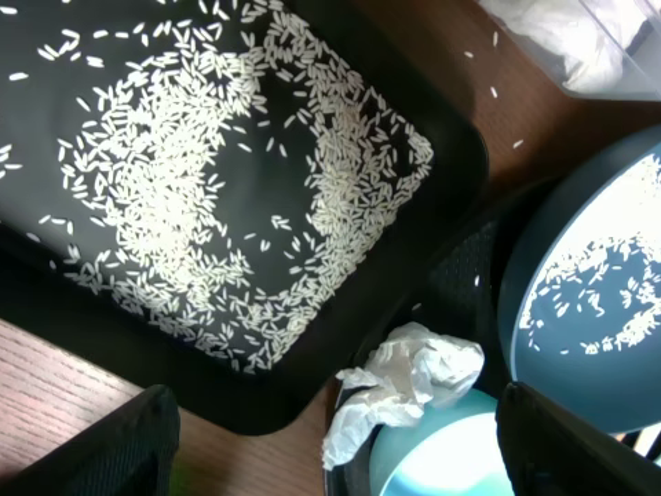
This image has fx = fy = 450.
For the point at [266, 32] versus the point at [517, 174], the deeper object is the point at [517, 174].
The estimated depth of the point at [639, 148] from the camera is 8 inches.
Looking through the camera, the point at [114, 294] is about 9 inches away.
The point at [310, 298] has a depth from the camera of 10 inches.
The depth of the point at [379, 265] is 10 inches.
